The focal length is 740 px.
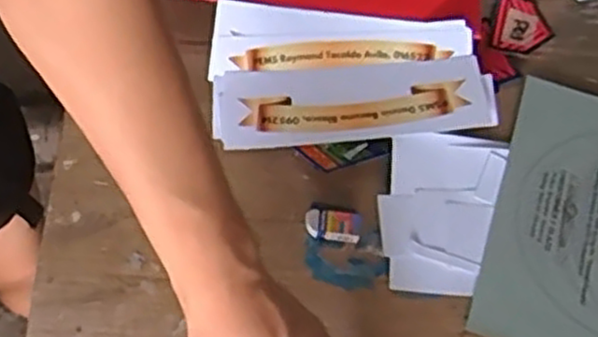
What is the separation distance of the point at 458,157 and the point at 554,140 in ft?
0.250

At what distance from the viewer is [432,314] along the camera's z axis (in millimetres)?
524

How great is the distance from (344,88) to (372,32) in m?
0.051

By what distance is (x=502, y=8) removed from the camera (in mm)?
639

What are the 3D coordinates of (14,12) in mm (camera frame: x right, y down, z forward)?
(-142, -78, 358)

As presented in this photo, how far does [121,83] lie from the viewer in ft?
1.191

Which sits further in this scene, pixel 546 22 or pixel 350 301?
pixel 546 22

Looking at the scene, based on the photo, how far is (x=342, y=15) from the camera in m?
0.594

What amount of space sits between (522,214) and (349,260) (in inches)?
5.20

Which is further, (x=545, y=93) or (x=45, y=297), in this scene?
(x=545, y=93)

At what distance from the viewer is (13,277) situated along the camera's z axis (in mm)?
786

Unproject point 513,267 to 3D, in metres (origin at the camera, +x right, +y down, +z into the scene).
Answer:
(0.150, 0.070, 0.542)

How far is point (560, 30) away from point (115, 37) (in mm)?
419

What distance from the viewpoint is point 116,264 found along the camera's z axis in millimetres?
524

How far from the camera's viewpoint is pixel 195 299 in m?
0.408

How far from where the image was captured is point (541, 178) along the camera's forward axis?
57.2 centimetres

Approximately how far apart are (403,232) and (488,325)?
8.5 cm

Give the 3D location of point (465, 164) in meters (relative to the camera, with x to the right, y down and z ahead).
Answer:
(0.123, -0.003, 0.569)

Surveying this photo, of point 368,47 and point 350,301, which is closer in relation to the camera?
point 350,301

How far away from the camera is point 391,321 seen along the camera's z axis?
52.0 centimetres

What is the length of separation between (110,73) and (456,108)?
300 mm
